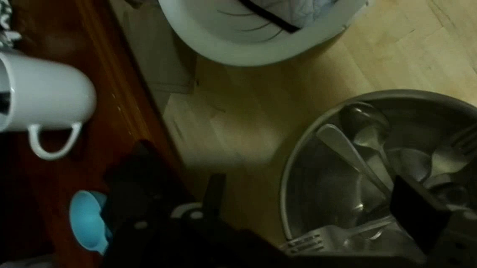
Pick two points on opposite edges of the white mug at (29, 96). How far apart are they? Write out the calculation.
Physical size ≈ 9.1 cm
Edge pixels: (10, 131), (50, 61)
Apparent size = √((50 − 10)² + (131 − 61)²) = 81 px
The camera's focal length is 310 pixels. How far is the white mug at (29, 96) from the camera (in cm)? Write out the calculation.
Depth = focal length × physical size ÷ apparent size = 310 × 9.1 ÷ 81 = 34.8 cm
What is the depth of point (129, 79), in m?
0.387
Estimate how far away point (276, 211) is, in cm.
45.7
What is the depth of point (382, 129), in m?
0.286
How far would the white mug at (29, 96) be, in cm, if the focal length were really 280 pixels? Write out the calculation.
Depth = focal length × physical size ÷ apparent size = 280 × 9.1 ÷ 81 = 31.5 cm
